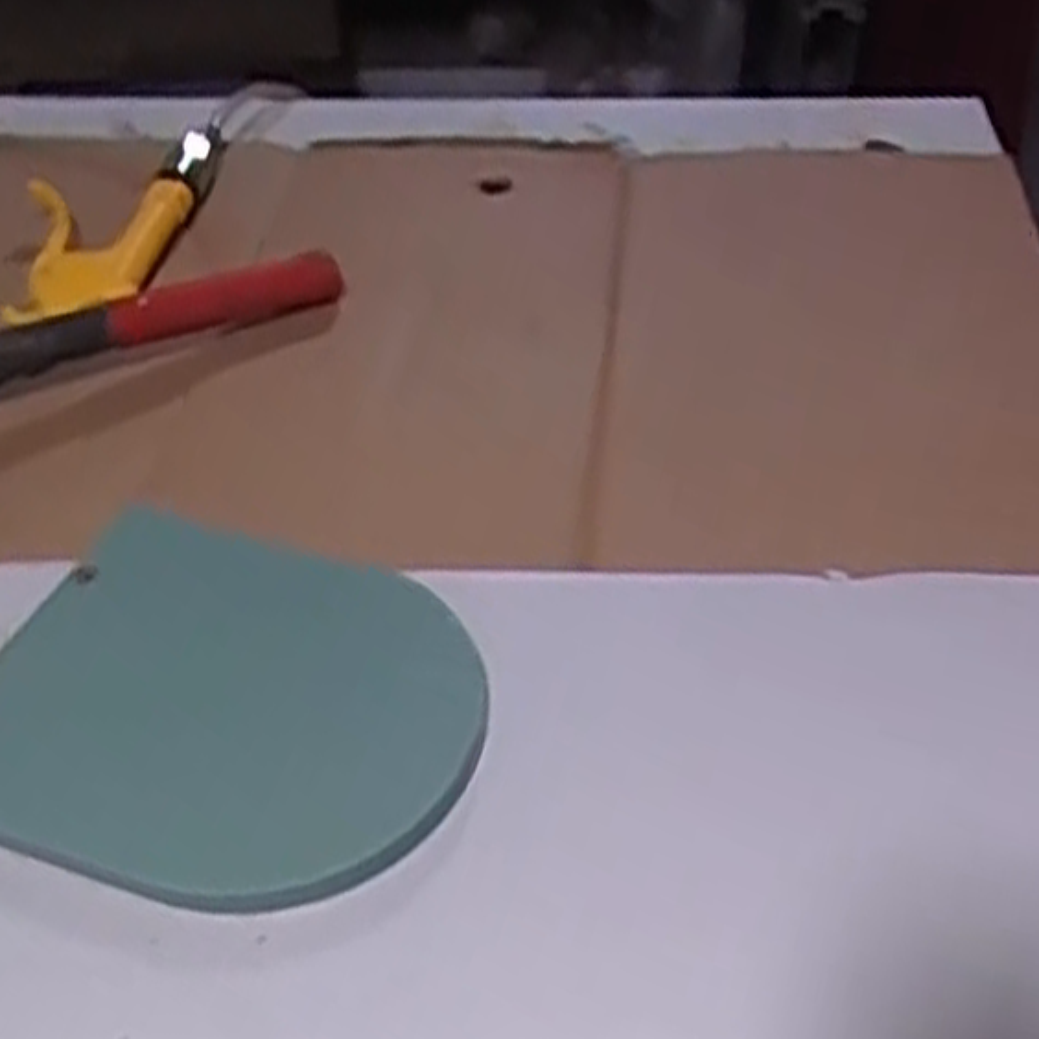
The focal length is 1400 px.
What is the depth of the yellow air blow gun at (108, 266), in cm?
75.6
